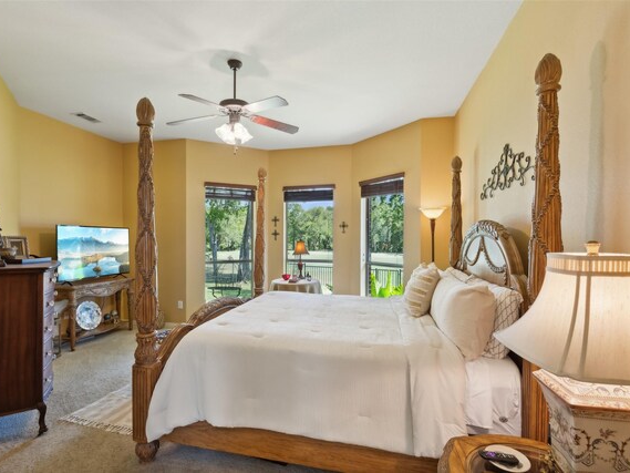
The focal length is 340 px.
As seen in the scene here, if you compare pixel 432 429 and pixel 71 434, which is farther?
pixel 71 434

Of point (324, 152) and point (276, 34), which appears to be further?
point (324, 152)

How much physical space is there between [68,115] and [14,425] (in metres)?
3.34

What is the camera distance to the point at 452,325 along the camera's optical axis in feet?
5.97

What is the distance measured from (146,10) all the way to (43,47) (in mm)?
1079

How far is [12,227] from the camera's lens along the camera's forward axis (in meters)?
3.50

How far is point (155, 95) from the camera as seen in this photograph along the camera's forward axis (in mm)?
3374

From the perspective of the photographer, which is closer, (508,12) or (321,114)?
(508,12)

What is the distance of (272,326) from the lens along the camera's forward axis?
2184 millimetres

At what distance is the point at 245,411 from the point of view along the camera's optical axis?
1866 mm

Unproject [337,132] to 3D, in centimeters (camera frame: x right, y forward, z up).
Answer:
(30, 459, 142)

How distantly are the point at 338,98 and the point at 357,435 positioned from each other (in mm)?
3027

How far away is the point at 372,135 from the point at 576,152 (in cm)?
341

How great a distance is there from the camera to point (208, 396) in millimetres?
1897

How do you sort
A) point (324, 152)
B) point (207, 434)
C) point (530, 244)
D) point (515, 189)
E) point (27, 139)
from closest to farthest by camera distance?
point (530, 244)
point (207, 434)
point (515, 189)
point (27, 139)
point (324, 152)

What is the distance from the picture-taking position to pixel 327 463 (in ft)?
5.96

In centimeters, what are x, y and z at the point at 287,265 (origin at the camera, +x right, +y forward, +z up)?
(-47, 559, -48)

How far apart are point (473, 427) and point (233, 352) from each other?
4.27 feet

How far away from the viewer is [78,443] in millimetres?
2206

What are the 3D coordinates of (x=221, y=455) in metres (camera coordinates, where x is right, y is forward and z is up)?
(-0.59, 2.11, -1.39)

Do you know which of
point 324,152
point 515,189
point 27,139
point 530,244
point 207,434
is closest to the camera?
point 530,244

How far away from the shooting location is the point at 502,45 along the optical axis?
2.51 meters

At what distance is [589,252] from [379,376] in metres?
1.12
